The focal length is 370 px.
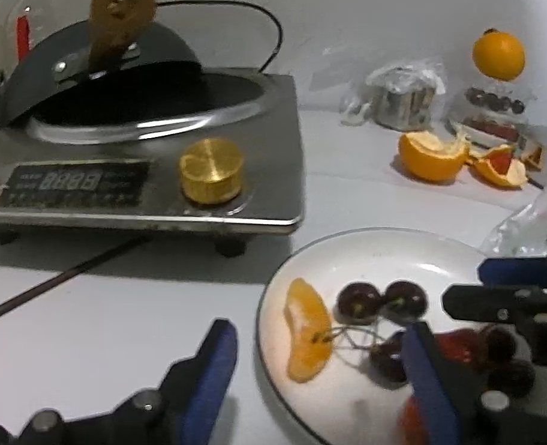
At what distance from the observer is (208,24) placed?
1.855 ft

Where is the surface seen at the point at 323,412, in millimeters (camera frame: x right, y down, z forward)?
(23, 93, 161)

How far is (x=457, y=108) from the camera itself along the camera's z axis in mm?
595

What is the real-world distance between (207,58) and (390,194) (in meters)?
0.42

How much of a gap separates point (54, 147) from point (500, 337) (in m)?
0.35

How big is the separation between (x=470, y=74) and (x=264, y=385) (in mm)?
611

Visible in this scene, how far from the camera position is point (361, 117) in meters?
0.60

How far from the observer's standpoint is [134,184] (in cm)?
23.1

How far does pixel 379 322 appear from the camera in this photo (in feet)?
0.71

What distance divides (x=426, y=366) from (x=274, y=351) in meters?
0.10

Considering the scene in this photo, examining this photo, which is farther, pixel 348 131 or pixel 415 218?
pixel 348 131

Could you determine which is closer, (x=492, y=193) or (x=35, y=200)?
(x=35, y=200)

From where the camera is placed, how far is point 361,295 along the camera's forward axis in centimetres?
20.6

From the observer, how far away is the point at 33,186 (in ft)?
0.75

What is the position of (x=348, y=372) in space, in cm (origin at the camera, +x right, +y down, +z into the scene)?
(4.0, 8.2, 18.6)

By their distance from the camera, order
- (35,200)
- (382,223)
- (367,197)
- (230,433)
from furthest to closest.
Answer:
(367,197)
(382,223)
(35,200)
(230,433)

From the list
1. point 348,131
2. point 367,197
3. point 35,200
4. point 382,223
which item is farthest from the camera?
point 348,131

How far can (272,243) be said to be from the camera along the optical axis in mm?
303

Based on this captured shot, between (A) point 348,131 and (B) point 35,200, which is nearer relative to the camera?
(B) point 35,200

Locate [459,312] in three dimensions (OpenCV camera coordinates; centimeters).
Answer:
(9.1, 4.5, 16.2)

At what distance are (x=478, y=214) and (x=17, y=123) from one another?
51.5 cm

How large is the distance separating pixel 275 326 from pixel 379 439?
0.08 metres

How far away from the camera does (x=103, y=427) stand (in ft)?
0.24
